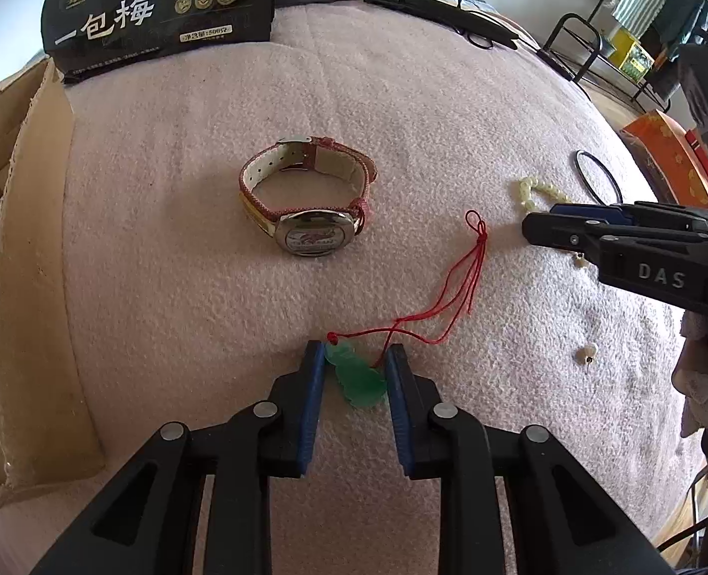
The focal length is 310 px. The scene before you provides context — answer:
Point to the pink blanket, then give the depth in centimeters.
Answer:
(200, 283), 11.9 centimeters

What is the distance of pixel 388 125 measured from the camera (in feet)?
0.560

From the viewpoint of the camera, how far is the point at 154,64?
0.169 metres

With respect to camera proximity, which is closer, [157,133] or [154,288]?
[154,288]

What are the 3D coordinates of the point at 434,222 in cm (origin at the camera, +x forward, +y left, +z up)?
(15.0, -4.1, 3.3)

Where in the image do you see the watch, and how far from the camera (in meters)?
[308,198], 0.142 meters

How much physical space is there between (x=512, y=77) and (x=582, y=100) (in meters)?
0.160

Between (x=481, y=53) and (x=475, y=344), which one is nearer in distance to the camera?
(x=475, y=344)

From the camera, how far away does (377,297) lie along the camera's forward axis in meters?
0.131

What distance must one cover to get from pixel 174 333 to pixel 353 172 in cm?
10.8

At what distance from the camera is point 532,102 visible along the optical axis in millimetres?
228

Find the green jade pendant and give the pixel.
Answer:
(355,378)

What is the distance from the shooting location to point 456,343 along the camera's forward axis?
0.426 feet

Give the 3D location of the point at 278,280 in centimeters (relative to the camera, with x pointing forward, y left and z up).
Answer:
(12.6, 3.1, 0.3)

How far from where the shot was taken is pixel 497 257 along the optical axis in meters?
0.149

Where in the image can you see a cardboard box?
[26,283]

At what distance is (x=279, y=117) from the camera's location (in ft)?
0.522

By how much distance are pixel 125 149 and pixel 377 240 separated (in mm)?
163

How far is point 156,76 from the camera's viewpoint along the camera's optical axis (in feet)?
0.534

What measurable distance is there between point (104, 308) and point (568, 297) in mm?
245
